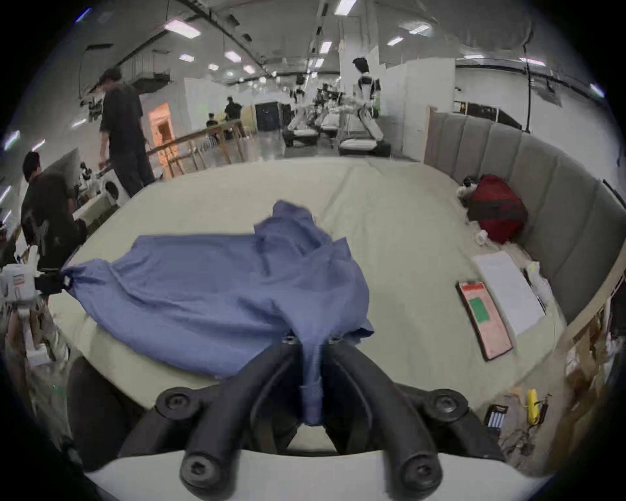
Depth-wise, which is further back, pixel (410, 117) or pixel (188, 108)?
Answer: pixel (188, 108)
Quick one: depth of pixel (348, 222) in m? Leave out the unit.
Answer: 0.44
What distance separates pixel (347, 139) from the camera in m? Leave out the unit.
Answer: 2.19
In three-dimensional space, how far apart are pixel (359, 153) and pixel (347, 139) in m? Leave out the unit.
Answer: 0.32
Going by depth from the camera, is pixel (359, 153) the nearer one relative to pixel (415, 308)? Yes or no?
Answer: No.
How far does pixel (379, 250) lie from the point of view of this shot in m? Leave out the unit.
Answer: 0.36
